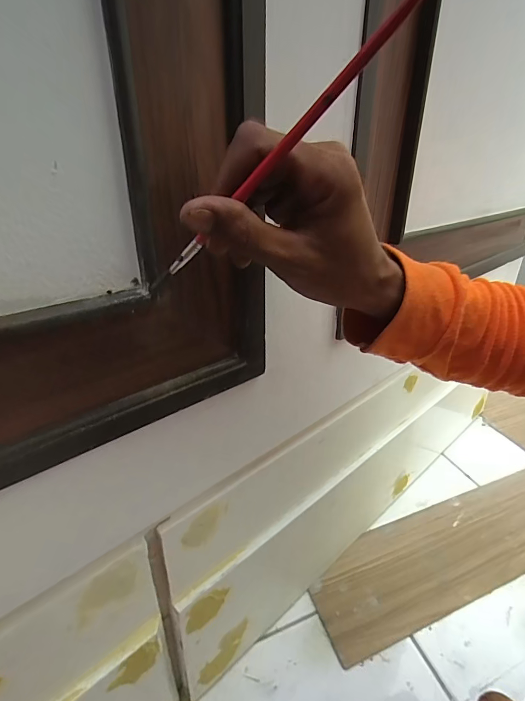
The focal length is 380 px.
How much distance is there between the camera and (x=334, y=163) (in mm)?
176

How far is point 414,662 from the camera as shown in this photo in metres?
0.485

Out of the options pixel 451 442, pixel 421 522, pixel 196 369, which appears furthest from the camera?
pixel 451 442

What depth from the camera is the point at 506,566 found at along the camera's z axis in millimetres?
587

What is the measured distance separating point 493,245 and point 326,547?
0.592 meters

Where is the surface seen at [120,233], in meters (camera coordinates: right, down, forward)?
(-0.083, -0.069, 0.222)

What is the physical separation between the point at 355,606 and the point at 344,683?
0.297 feet

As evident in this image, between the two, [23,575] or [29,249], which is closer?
[29,249]

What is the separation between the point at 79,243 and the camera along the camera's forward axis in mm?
211

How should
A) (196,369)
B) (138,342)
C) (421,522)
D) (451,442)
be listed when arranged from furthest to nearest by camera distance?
(451,442)
(421,522)
(196,369)
(138,342)

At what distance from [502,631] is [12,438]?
64.2 centimetres

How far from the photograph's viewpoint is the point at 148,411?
277mm

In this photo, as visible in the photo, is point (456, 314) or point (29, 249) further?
point (456, 314)

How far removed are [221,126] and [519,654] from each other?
2.271 ft

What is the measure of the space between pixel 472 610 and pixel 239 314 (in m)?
0.557

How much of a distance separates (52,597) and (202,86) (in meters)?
0.365

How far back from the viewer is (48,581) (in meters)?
0.280

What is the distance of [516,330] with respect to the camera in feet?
0.967

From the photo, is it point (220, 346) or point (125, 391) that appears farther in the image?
point (220, 346)

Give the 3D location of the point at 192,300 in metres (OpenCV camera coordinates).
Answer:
(-0.051, -0.038, 0.280)

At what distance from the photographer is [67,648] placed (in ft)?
1.027

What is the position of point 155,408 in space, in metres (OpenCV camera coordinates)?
(-0.077, 0.041, 0.280)

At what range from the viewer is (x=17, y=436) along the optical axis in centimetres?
23.0
